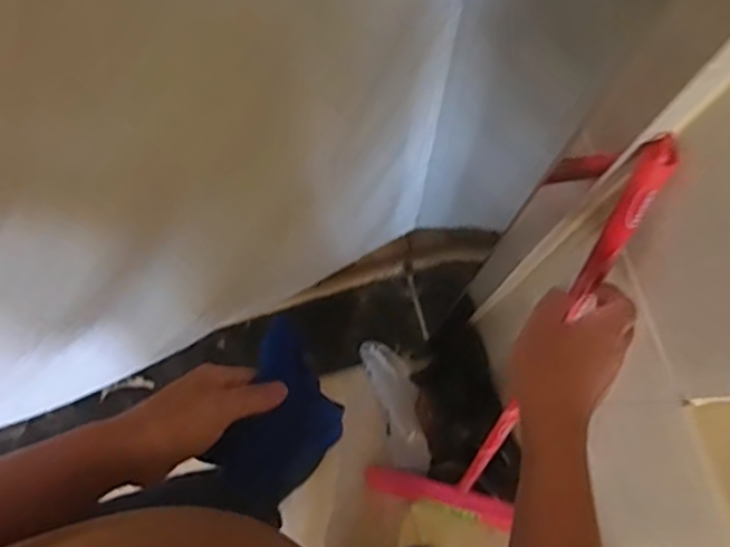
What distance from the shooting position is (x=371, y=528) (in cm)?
136.5

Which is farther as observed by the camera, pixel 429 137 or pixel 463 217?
pixel 463 217

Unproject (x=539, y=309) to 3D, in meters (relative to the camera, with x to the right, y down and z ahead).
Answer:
(0.141, 0.029, 0.541)

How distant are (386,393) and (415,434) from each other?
102 millimetres

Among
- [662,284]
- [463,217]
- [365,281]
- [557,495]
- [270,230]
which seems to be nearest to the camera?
[557,495]

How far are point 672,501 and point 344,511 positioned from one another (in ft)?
2.953

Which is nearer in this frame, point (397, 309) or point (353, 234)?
point (353, 234)

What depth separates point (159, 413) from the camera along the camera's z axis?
0.480 metres

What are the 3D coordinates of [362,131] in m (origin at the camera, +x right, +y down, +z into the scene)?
(-0.003, -0.132, 0.622)

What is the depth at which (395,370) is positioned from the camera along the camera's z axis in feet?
4.611

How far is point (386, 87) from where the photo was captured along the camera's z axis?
22.34 inches

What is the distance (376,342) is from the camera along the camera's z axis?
4.638ft

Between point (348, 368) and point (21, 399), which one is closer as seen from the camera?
point (21, 399)

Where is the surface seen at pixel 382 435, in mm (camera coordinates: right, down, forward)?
(36, 338, 1395)

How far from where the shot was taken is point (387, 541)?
1.356 meters

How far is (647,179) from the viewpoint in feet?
1.564

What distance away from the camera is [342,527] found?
1369mm

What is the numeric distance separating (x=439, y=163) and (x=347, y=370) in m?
0.638

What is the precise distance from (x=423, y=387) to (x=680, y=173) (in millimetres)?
996

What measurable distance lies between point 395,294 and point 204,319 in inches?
24.89

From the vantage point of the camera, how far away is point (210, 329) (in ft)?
3.216

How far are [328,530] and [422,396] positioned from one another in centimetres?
33.3

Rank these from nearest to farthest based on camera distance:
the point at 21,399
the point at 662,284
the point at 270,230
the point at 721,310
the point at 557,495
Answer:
the point at 557,495 → the point at 721,310 → the point at 662,284 → the point at 270,230 → the point at 21,399
